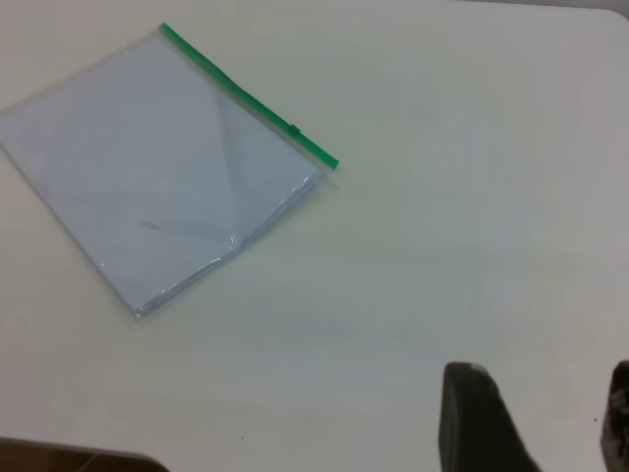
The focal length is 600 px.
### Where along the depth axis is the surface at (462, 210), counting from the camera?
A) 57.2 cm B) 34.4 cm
A

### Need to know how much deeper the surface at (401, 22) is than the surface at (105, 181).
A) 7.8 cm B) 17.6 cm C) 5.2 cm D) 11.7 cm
D

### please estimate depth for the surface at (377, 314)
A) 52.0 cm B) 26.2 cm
A

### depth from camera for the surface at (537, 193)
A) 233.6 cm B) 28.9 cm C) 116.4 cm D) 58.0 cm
D

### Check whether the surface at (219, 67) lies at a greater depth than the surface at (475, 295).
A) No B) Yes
B

